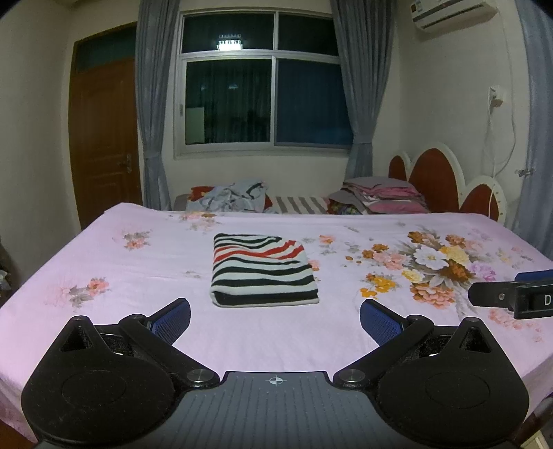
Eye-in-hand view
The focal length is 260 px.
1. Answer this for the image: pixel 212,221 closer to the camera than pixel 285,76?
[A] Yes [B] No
A
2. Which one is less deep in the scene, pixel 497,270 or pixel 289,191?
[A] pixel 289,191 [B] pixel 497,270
B
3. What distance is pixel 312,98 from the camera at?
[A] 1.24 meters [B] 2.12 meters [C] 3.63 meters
B
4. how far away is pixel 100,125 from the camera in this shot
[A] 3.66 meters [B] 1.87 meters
B
